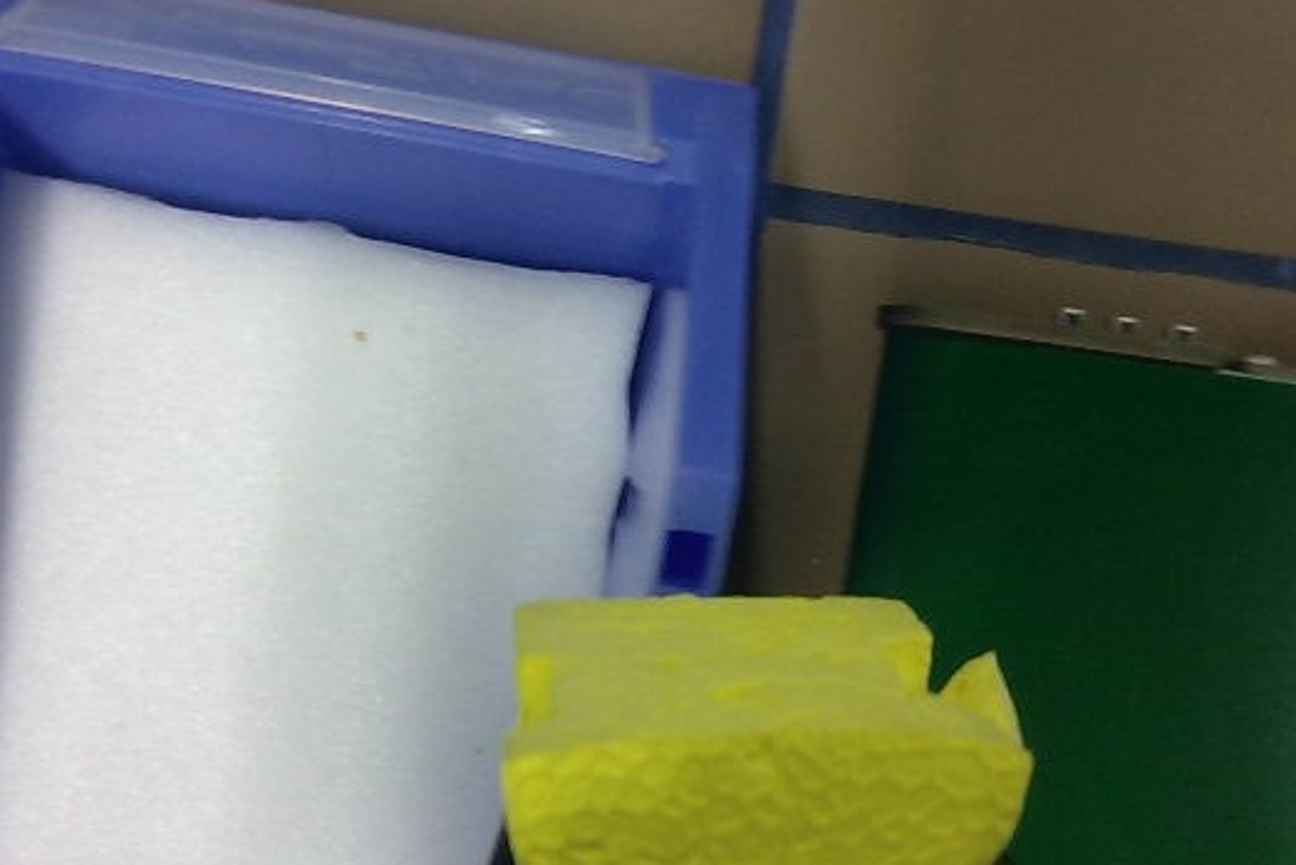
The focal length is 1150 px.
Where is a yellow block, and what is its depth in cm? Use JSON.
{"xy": [761, 814], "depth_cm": 12.3}
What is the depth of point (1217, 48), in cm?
34.7
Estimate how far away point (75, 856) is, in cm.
30.6
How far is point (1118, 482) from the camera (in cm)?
28.3
